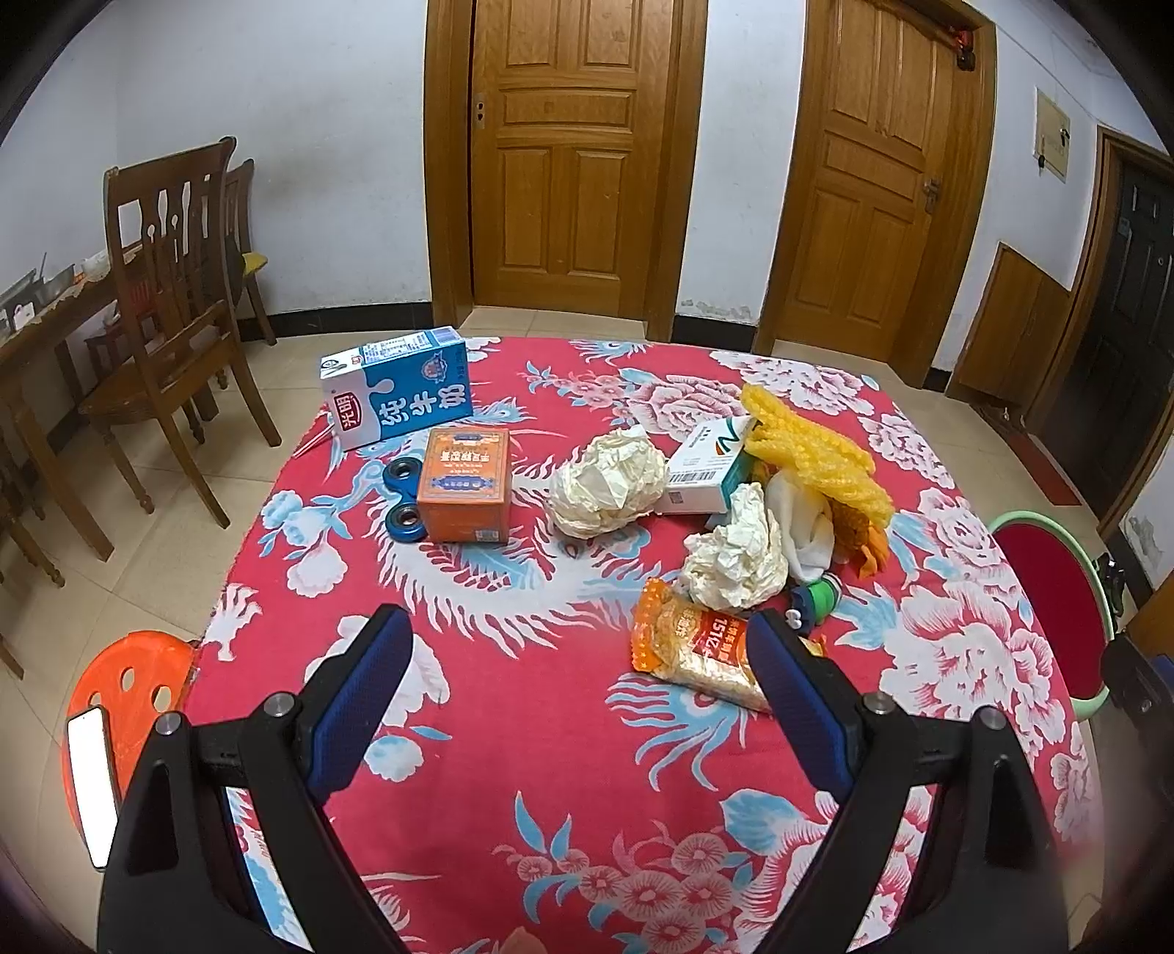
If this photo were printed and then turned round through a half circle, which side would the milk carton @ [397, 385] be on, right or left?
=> right
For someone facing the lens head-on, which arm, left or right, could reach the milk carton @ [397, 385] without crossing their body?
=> right
